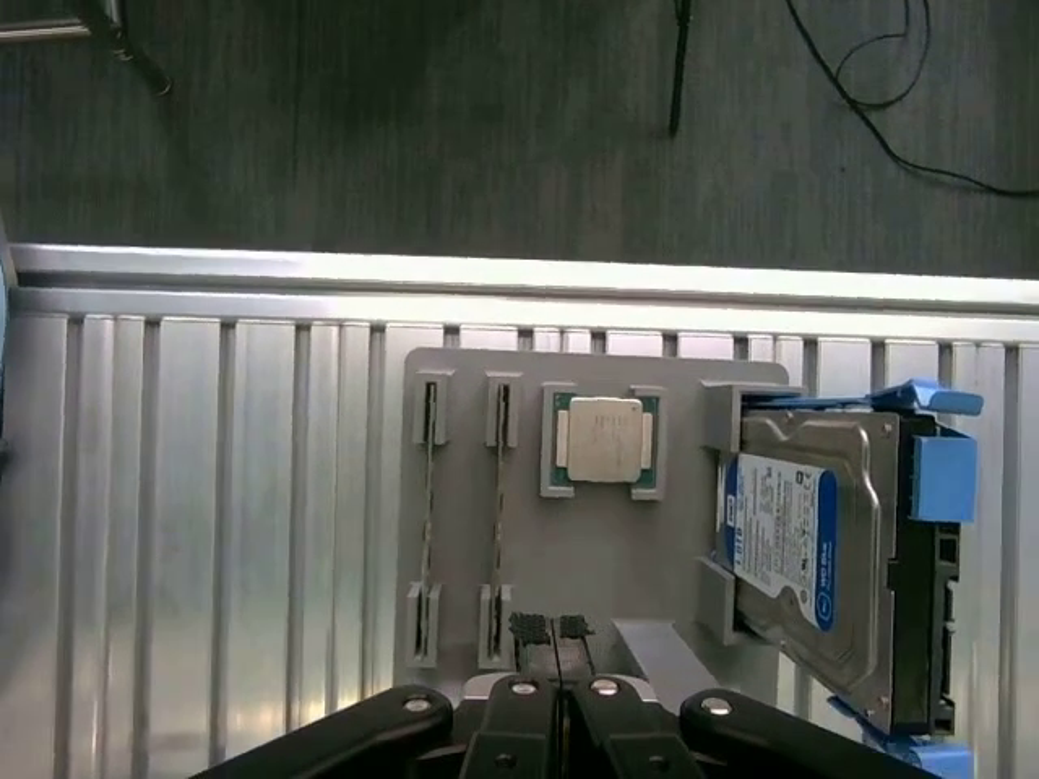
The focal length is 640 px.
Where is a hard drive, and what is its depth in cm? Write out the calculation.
Location: (841, 576)
Edges: (833, 691), (841, 411)
Apparent span = √((841 − 833)² + (691 − 411)²) = 280 px
Actual span ≈ 9.9 cm
Depth = focal length × actual span / apparent span = 640 × 9.9 / 280 = 22.6 cm
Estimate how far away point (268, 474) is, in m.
0.341
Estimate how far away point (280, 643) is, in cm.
33.9
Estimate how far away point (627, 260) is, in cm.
121.3
